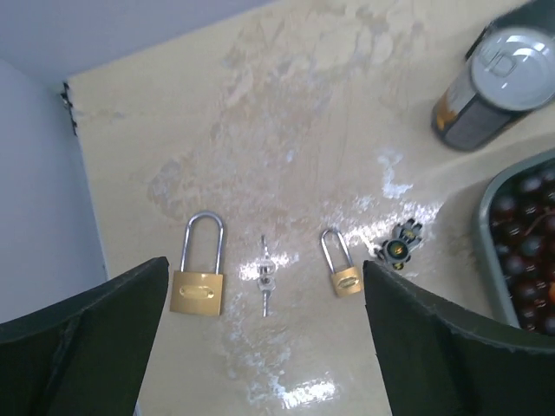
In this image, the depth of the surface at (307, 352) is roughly 36.0 cm.
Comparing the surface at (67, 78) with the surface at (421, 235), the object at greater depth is the surface at (67, 78).
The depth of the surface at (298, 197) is 38.8 cm.
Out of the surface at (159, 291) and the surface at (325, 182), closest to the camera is the surface at (159, 291).
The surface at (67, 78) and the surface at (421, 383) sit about 53.3 cm from each other.
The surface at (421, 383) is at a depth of 8.8 cm.
